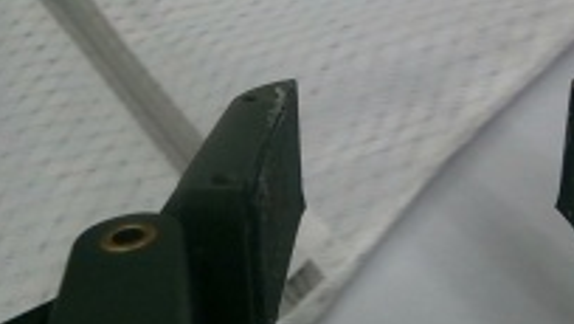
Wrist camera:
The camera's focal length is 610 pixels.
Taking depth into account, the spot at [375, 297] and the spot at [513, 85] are 6.4 centimeters apart.
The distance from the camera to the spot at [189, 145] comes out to 18.3 centimeters.
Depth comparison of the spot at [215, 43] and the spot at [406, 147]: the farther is the spot at [215, 43].
